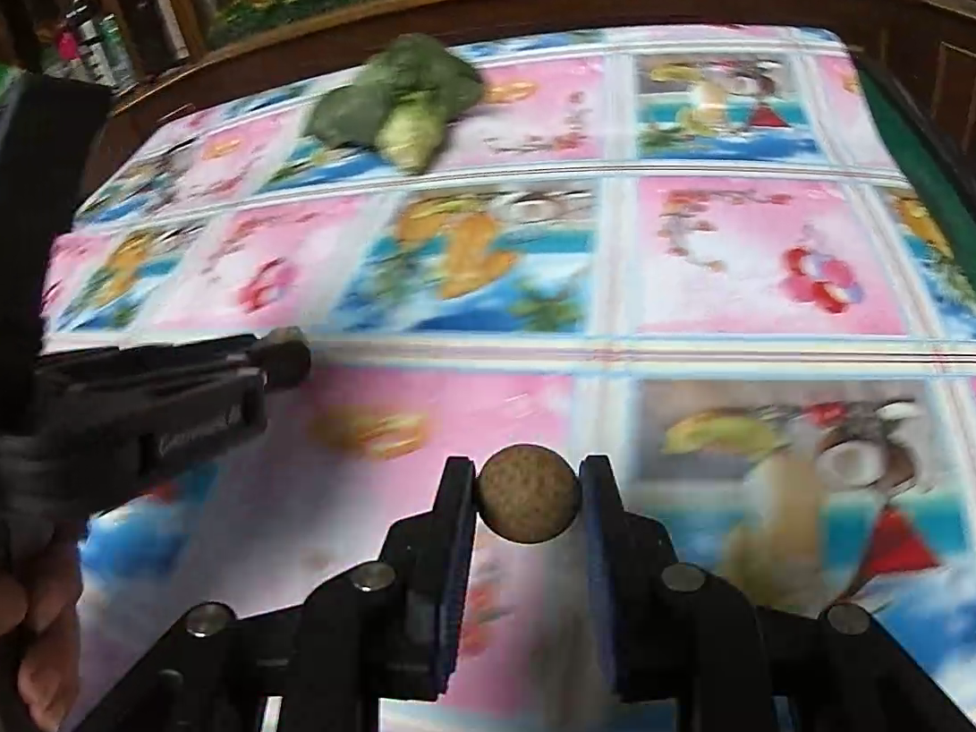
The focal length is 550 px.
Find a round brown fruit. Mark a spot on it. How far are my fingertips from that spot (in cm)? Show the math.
Where the fingertips would meet: pixel (526, 487), depth ≈ 12.9 cm
Round brown fruit: pixel (526, 490), depth ≈ 11.1 cm
Ahead = object depth − fingertip depth = 11.1 − 12.9 = -1.8 cm
Right of the fingertips ≈ 0.0 cm
Down from the fingertips ≈ -0.5 cm
Distance = √(ahead² + right² + down²) = √((-1.8)² + 0.0² + (-0.5)²) = 1.9 cm
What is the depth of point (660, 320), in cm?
21.3
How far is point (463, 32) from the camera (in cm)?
101.4
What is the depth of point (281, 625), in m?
0.068
